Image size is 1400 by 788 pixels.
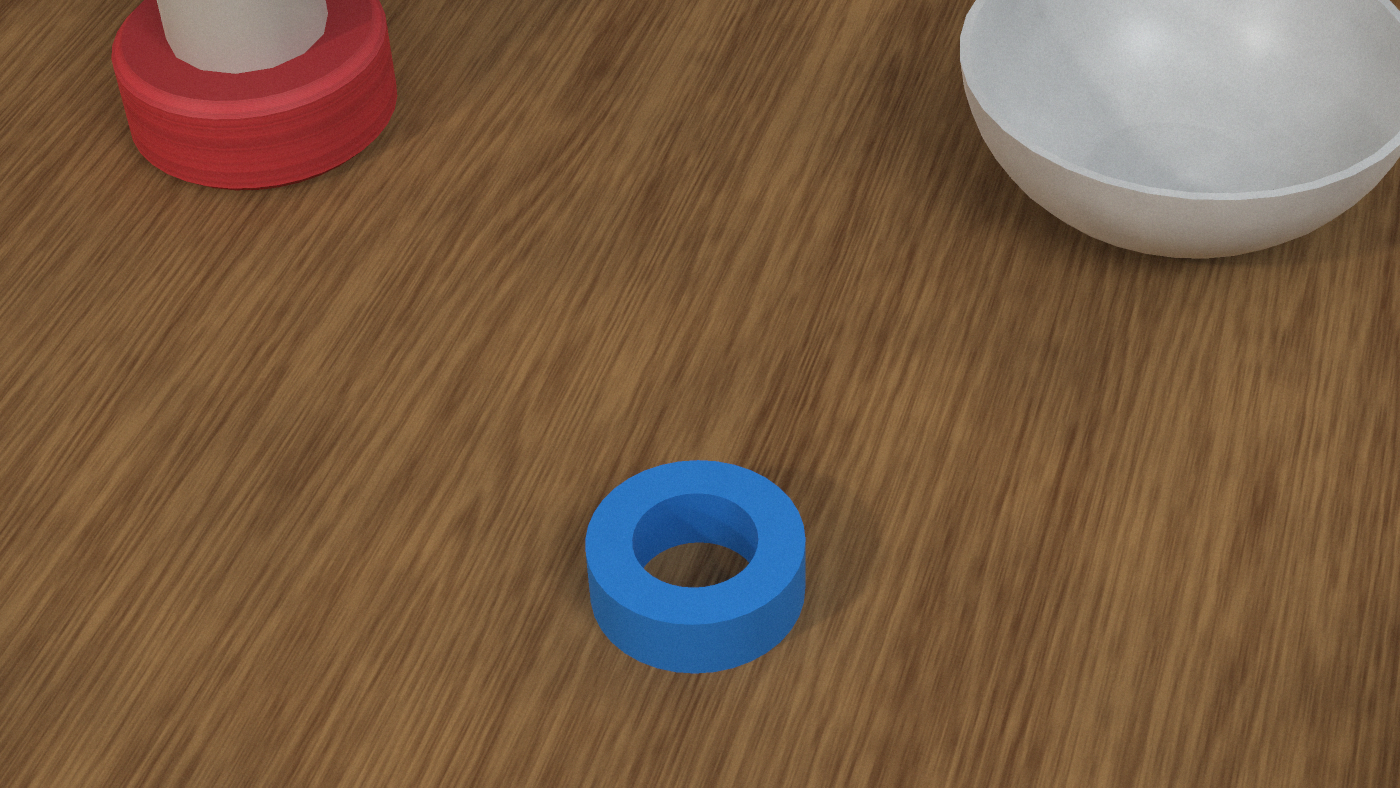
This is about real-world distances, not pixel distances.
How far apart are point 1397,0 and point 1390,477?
142.7 cm

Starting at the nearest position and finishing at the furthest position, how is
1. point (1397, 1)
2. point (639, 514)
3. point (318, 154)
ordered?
point (639, 514)
point (318, 154)
point (1397, 1)

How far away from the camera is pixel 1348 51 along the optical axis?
0.67 metres

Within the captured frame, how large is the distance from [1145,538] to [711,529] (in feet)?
0.37

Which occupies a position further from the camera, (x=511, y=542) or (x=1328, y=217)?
(x=1328, y=217)

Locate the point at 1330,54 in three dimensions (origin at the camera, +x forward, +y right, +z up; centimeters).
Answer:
(67.6, 19.6, 10.6)

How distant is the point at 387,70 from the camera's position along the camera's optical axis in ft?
2.29

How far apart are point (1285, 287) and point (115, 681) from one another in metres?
0.35

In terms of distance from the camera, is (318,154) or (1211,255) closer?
(1211,255)

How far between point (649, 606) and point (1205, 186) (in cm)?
24.4

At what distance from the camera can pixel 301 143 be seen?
0.68 metres

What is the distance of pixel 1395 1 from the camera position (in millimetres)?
1896

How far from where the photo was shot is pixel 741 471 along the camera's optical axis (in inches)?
22.30

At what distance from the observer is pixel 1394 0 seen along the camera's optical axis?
1.90m

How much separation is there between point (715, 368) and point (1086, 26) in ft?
0.59

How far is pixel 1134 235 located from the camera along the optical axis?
614 mm

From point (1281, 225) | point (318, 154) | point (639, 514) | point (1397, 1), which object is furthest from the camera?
point (1397, 1)

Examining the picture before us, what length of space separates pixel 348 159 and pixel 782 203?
0.457ft

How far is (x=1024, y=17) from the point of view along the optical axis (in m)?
0.68

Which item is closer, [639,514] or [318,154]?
[639,514]

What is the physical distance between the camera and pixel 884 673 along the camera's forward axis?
1.777 ft

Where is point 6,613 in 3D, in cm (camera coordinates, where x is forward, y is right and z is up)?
(56.5, -18.0, -5.7)

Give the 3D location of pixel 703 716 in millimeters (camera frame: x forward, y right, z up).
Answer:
(534, 1, -79)
